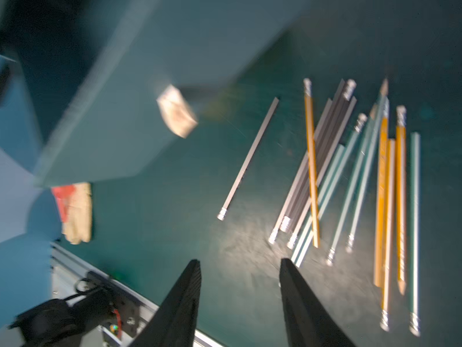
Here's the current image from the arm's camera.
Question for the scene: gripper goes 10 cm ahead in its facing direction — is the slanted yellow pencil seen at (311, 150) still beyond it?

yes

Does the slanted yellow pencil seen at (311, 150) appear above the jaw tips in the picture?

yes

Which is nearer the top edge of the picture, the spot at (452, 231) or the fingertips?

the spot at (452, 231)

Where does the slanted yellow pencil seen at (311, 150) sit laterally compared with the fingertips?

right 8.9 cm

